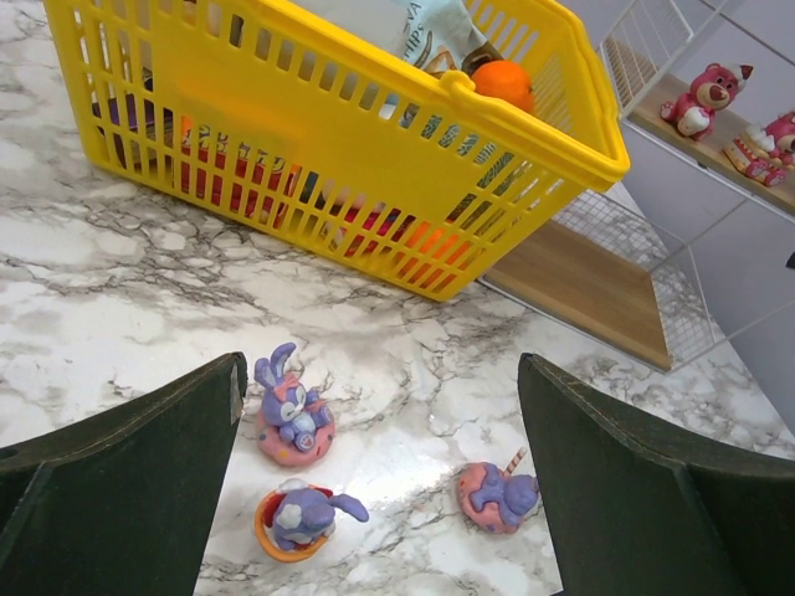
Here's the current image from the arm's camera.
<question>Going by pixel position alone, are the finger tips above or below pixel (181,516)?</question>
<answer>Above.</answer>
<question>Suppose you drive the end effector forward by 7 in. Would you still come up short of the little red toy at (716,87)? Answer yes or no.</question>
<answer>Yes.</answer>
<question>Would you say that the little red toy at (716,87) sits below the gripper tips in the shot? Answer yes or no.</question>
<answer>No.</answer>
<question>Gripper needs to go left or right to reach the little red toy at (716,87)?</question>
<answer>right</answer>
